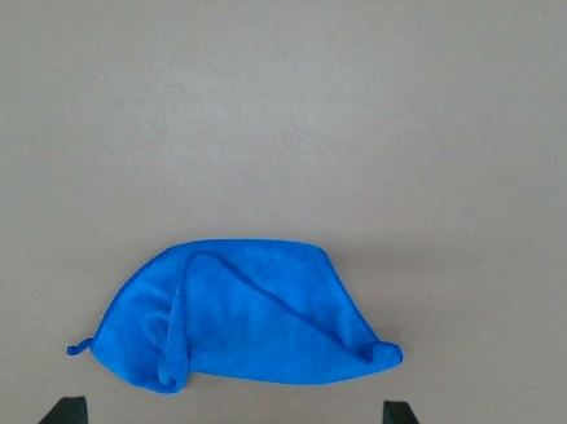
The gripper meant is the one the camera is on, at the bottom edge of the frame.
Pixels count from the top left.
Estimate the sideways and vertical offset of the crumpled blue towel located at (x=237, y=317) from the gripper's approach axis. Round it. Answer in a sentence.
The gripper should go 2 centimeters to the left and 8 centimeters down.

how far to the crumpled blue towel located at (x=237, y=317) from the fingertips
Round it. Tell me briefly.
Looks like 39 centimeters.

